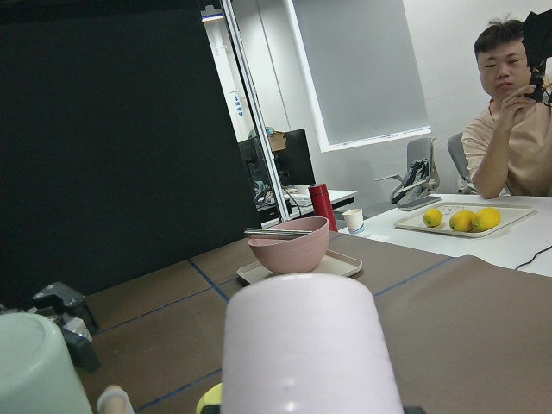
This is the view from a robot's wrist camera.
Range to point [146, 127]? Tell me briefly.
Looking through the camera, point [146, 127] is about 1.331 m away.
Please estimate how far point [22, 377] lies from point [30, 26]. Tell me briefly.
The distance of point [22, 377] from point [30, 26] is about 1.326 m.
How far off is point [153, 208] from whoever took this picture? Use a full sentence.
The distance between the camera and point [153, 208] comes out to 1.347 m.
